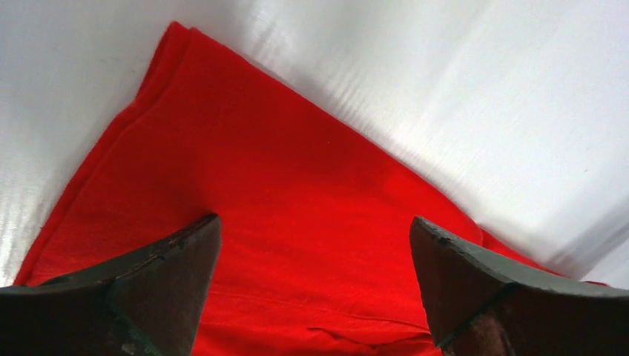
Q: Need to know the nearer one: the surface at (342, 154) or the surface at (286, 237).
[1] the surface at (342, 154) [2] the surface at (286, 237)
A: 1
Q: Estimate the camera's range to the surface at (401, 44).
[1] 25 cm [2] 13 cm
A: 2
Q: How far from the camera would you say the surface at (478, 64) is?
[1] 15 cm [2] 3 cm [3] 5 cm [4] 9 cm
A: 1
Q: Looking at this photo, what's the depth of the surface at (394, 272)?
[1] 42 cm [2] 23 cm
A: 2
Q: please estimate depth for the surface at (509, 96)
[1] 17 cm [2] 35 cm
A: 1
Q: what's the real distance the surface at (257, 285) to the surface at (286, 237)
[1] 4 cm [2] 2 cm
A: 1
